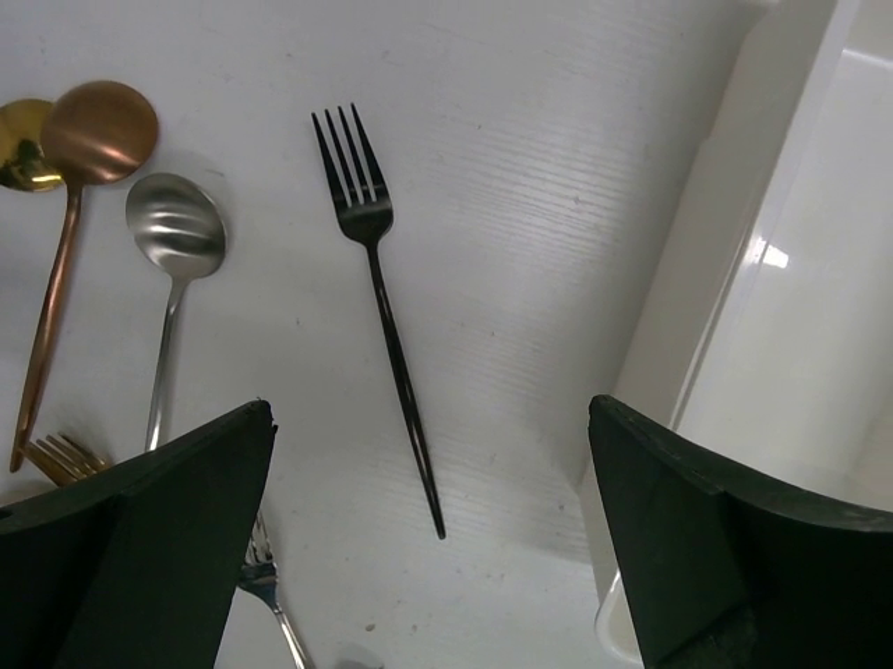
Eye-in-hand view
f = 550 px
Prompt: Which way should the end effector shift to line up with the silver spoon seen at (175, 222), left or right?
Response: left

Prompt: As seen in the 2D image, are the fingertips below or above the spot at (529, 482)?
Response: above

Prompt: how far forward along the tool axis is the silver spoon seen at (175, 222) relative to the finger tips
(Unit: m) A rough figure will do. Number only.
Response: 0.12

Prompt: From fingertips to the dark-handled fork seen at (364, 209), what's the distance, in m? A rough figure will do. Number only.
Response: 0.14

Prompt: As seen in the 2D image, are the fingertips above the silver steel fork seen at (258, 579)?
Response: yes

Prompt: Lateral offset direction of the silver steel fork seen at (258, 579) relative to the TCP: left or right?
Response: left

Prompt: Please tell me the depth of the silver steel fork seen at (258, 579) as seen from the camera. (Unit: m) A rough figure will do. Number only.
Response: 0.29

